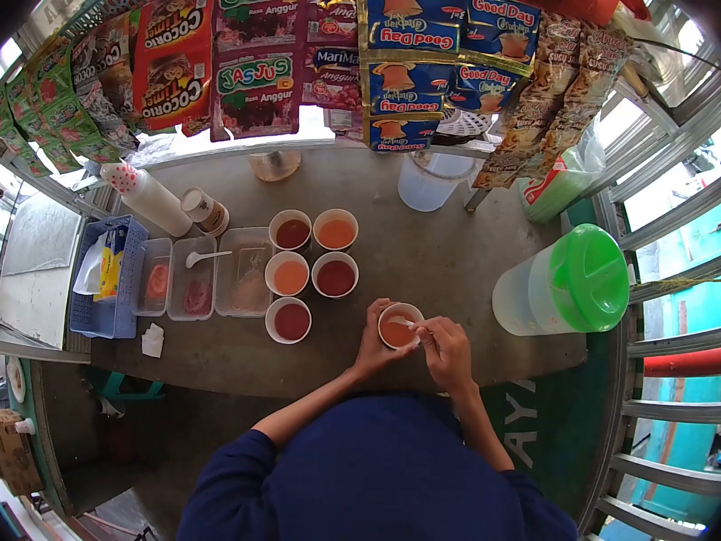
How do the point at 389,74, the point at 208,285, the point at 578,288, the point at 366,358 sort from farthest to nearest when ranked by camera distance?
the point at 208,285 > the point at 366,358 > the point at 578,288 > the point at 389,74

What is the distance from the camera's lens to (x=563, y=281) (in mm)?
293

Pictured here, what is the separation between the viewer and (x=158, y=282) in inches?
19.98

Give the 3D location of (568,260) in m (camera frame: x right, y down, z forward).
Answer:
(0.274, -0.016, 0.291)

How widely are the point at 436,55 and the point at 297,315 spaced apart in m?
0.463

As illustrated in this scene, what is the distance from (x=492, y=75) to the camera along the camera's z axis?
0.658ft

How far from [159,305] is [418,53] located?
25.45 inches

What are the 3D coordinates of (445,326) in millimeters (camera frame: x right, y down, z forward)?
(117, 77, 364)

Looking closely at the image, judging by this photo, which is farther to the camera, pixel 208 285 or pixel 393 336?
pixel 208 285

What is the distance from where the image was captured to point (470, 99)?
22.9cm

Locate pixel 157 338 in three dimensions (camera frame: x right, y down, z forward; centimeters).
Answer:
(-44.1, 14.5, 47.0)

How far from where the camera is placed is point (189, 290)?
0.506m

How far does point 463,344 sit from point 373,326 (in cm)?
14.7

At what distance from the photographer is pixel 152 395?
1041 millimetres

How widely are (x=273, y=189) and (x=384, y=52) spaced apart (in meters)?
0.463

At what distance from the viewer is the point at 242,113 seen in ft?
0.596

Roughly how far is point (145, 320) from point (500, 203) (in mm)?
878

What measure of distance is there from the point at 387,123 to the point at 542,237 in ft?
1.689

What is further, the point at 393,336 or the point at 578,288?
the point at 393,336

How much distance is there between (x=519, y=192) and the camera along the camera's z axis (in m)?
0.595

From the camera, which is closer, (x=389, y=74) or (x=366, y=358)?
(x=389, y=74)

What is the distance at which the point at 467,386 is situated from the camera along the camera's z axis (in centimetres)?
34.1

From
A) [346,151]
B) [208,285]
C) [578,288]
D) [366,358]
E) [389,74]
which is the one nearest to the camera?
[389,74]
